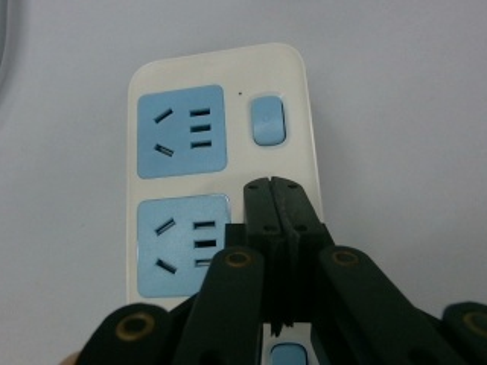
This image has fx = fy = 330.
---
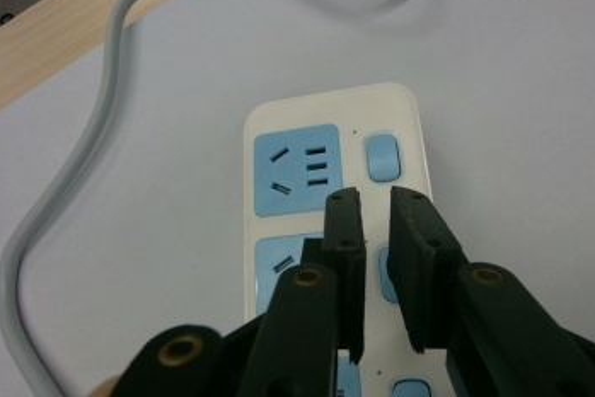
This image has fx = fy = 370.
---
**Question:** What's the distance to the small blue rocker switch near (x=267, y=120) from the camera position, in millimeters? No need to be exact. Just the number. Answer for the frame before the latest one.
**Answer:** 118

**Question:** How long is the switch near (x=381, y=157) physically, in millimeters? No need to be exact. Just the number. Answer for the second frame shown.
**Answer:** 18

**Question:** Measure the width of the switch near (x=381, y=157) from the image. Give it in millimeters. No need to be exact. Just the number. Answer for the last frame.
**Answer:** 12

